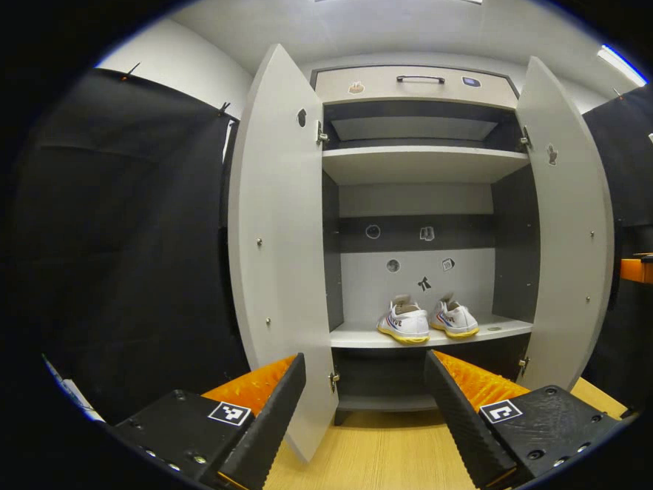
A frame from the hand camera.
How far from the camera would you say the spot at (484, 132) is? Measure in centimeters. Tell me briefly.
Roughly 47.9 cm.
How far back from the lens is the spot at (337, 266)? Measure in centimeters. Tell me briefly.
64.9 cm from the camera.
What's the z-distance of the spot at (347, 223) from the camera? Measure in centimeters. Tell me briefly.
Depth: 68.7 cm.
Which is closest to the camera between the spot at (551, 292) and the spot at (413, 77)? Tell me briefly.
The closer one is the spot at (551, 292).
Depth of the spot at (258, 375) from the viewer? Measure in centimeters. Tell me briefly.
I'd estimate 11.3 cm.
depth from camera for the spot at (450, 401)
Measure in centimeters. Tell me briefly.
It's 7.8 cm away.
